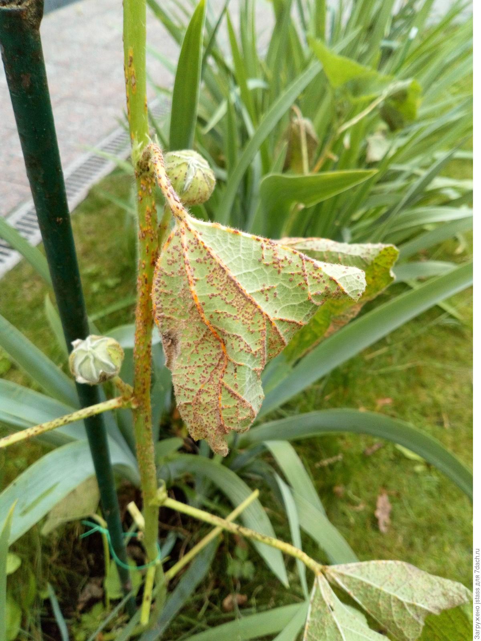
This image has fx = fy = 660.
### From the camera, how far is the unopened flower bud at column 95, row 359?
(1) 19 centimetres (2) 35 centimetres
(2)

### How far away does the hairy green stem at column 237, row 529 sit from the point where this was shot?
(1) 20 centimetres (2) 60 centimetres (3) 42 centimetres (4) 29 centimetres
(3)

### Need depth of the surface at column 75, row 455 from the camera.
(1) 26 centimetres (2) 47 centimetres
(2)

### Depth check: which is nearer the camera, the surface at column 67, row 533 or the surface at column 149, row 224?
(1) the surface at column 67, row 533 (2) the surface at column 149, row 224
(2)

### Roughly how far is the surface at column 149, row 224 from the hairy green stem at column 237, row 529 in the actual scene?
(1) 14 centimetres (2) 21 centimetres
(2)

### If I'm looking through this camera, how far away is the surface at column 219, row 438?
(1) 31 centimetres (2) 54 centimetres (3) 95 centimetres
(1)

